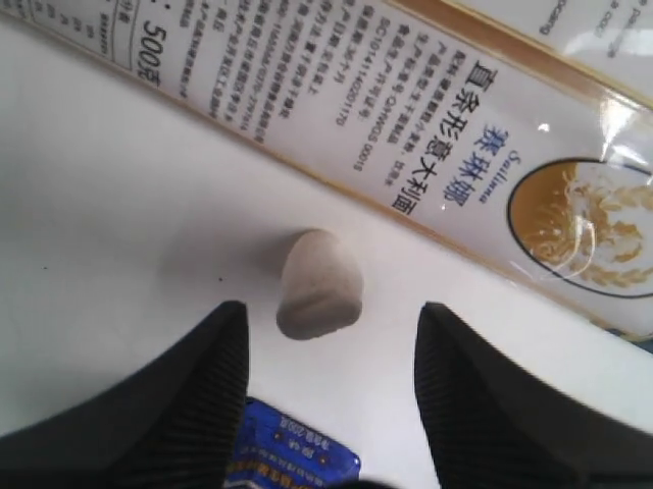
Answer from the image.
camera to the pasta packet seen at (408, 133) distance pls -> 0.116 m
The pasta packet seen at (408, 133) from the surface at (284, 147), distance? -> 0.031 m
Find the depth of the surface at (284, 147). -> 0.126 m
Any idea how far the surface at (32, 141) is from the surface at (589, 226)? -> 0.154 m
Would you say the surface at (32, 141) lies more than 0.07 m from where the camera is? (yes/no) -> Yes
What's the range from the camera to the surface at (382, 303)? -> 0.150 m
